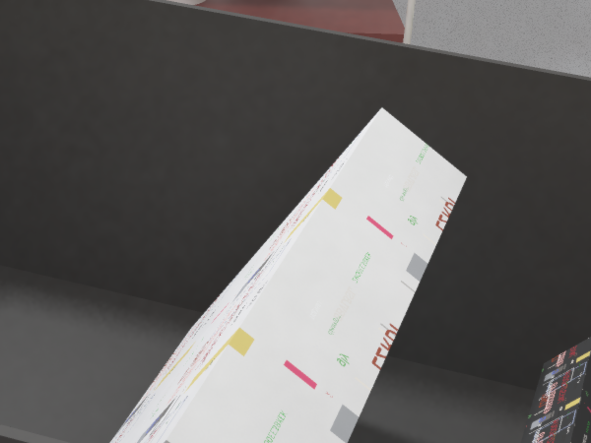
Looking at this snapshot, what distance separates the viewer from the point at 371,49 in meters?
0.758

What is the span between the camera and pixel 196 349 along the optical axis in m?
0.635

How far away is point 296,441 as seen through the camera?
1.603ft

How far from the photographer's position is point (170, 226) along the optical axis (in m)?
0.861

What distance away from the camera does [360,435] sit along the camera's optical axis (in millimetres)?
782

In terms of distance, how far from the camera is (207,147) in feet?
2.702

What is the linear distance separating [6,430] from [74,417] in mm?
354

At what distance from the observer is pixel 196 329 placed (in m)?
0.756

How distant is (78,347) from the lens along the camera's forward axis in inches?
33.18

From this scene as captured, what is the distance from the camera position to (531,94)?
0.740m

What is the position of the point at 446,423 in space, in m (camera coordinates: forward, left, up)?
(0.797, -0.093, -0.124)

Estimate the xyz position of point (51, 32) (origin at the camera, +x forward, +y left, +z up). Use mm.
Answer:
(820, 154, 119)

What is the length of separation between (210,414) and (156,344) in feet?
1.261

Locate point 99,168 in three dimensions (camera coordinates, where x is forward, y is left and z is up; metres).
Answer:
(0.857, 0.129, 0.035)
